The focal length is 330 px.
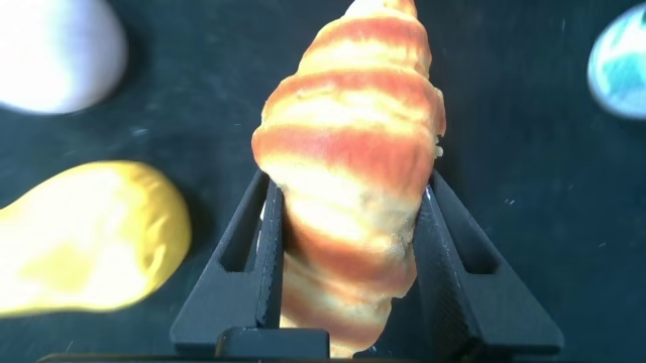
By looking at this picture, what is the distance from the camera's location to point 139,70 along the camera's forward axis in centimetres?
17.6

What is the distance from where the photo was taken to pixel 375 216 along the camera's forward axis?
90mm

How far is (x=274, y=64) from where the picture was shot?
0.172 metres

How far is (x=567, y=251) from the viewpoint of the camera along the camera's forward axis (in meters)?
0.166

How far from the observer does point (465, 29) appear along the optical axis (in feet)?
0.540

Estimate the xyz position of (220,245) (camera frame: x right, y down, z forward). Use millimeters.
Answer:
(-26, 16, 84)

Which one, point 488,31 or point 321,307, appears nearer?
point 321,307

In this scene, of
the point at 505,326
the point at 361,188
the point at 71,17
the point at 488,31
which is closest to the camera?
the point at 505,326

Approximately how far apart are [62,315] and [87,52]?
14.7 cm

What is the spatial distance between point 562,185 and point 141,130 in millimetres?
223

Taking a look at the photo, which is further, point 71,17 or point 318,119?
point 71,17

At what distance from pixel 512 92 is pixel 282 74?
0.387 feet

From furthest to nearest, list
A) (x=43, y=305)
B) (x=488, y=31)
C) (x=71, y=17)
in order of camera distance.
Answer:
(x=488, y=31) → (x=71, y=17) → (x=43, y=305)

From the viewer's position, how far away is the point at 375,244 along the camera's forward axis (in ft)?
0.304

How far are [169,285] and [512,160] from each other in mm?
195

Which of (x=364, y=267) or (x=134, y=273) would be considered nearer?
(x=364, y=267)

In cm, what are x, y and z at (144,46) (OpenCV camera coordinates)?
(-9.5, -7.5, 17.6)

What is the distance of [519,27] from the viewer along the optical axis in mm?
163

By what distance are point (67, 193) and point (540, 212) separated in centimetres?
21.5

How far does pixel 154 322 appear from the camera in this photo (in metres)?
0.183

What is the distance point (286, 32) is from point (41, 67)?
11.0cm

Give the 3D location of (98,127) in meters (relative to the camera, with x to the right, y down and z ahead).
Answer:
(-0.123, -0.032, 0.179)

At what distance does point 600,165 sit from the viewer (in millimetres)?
163
